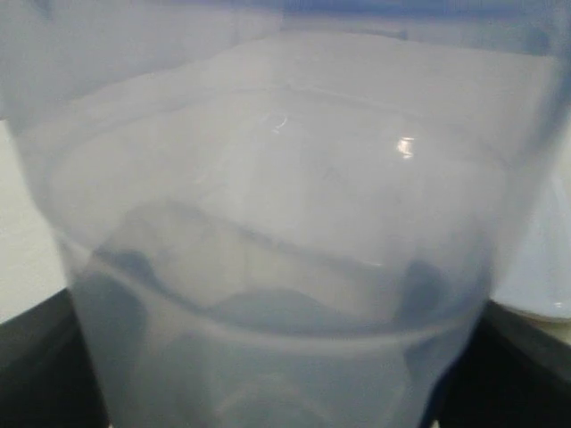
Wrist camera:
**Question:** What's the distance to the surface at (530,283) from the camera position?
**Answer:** The distance between the lens and the surface at (530,283) is 23.9 centimeters.

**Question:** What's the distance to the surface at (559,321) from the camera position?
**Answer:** The distance between the lens and the surface at (559,321) is 21.9 centimeters.

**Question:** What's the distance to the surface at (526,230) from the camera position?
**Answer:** The distance between the lens and the surface at (526,230) is 28.1 centimeters.

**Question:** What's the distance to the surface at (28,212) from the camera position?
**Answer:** The distance between the lens and the surface at (28,212) is 26.6 centimeters.

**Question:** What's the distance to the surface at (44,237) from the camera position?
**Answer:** The distance between the lens and the surface at (44,237) is 24.9 centimeters.

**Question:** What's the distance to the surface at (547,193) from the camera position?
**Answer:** The distance between the lens and the surface at (547,193) is 31.7 centimeters.

